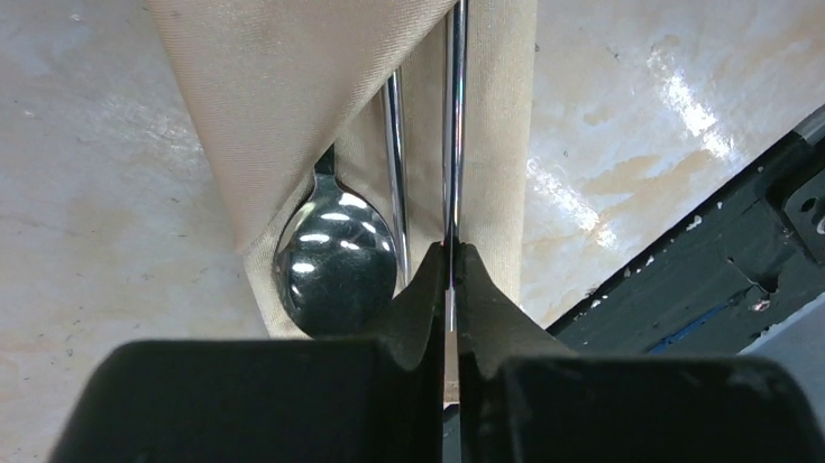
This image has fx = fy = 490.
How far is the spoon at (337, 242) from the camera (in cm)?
14.3
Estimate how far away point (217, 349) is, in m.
0.03
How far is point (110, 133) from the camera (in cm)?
12.0
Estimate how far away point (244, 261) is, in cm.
14.8
